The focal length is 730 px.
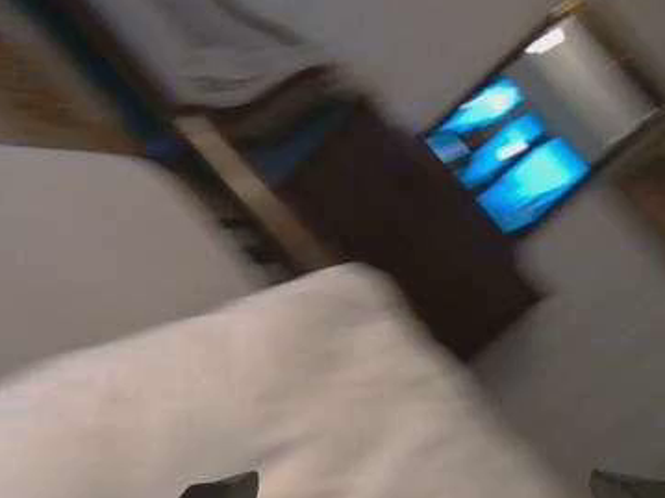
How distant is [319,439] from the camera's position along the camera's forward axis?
2.771 ft

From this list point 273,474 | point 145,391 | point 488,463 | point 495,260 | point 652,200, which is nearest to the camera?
point 145,391

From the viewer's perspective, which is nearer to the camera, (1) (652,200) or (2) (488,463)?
(2) (488,463)

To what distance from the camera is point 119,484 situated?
20.30 inches

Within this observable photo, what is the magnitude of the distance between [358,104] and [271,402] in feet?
7.959

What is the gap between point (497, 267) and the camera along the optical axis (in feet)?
9.873

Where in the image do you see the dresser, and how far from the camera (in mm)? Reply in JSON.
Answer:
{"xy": [402, 226], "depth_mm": 3087}

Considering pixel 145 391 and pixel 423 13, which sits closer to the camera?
pixel 145 391

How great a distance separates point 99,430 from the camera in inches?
20.59

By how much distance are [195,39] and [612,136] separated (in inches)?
76.81

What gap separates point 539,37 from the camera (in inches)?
131.25

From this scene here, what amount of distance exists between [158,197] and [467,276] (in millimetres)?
1748

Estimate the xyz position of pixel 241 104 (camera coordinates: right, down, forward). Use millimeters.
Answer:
(-345, -551, 2930)

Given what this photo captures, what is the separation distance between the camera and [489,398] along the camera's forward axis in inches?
138.22

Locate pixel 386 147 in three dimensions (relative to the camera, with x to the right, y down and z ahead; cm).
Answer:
(22.6, -41.5, 308.0)

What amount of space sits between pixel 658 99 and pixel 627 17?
38.6cm

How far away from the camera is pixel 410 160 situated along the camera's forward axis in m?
3.063

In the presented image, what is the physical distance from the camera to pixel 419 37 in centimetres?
346.2
